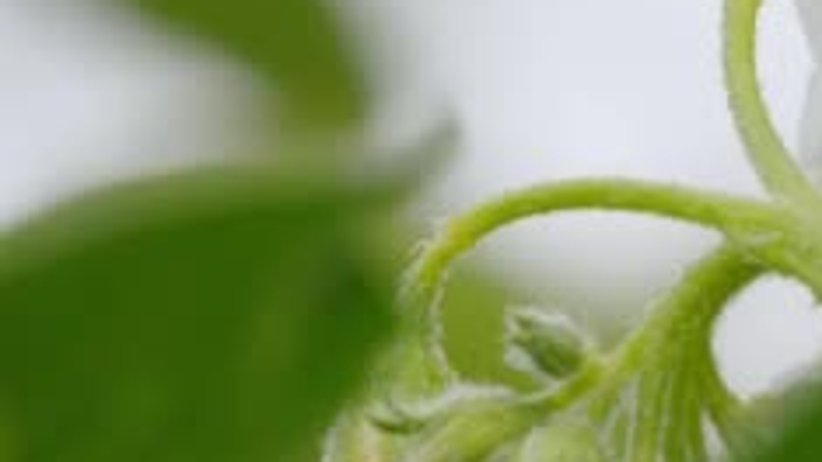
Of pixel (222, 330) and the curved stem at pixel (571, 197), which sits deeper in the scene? Probably the curved stem at pixel (571, 197).
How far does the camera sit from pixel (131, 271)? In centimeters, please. I'd estimate 15.3 cm.
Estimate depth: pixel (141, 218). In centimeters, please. It's roughly 15.1 cm from the lens.
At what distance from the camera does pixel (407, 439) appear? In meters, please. Pixel (407, 439) sits about 0.226 m away.
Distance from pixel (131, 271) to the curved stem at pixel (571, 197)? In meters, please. My estimate is 0.063 m.
